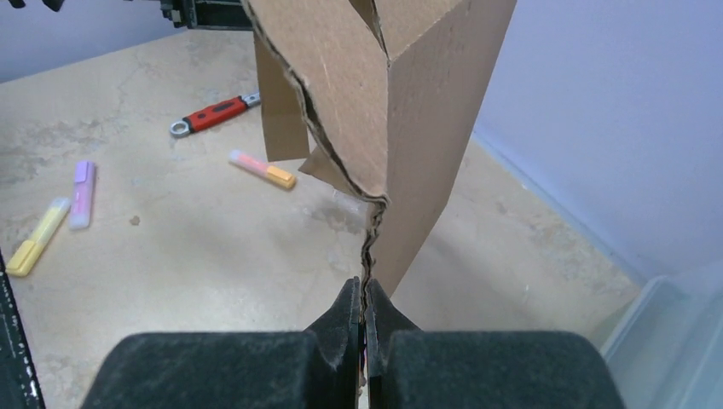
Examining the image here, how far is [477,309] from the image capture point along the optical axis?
50.5 centimetres

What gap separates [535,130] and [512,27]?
0.17 meters

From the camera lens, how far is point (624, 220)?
56.0cm

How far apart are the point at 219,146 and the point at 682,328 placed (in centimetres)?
64.4

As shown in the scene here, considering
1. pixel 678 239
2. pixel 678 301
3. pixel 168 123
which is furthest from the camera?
pixel 168 123

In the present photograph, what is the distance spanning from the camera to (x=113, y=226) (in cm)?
52.3

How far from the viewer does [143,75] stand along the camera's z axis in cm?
69.8

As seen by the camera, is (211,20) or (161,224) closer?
(211,20)

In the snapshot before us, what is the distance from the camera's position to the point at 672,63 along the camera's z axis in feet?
1.40

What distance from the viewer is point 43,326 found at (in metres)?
0.44

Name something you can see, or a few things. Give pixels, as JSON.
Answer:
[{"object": "paper box", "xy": [384, 95]}]

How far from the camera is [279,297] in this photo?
0.49 m

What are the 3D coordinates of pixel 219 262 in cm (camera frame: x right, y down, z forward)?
(-20.5, 7.2, 50.9)

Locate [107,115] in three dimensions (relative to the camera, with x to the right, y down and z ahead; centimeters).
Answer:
(-45.3, -16.3, 63.4)

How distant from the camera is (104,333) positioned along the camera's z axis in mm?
445

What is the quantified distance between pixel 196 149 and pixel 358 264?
33.5 cm

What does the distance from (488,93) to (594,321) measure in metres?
0.40

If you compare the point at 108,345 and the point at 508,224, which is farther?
the point at 508,224
